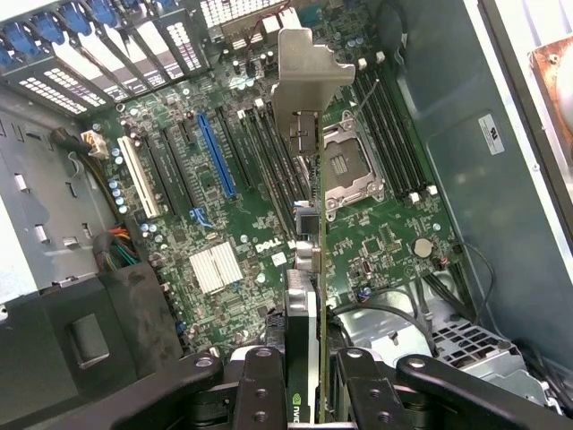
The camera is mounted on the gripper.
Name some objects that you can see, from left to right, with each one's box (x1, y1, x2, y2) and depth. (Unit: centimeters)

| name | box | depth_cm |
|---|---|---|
| green motherboard | [86, 5, 456, 350] | 36.0 |
| silver CPU socket | [324, 111, 384, 221] | 37.0 |

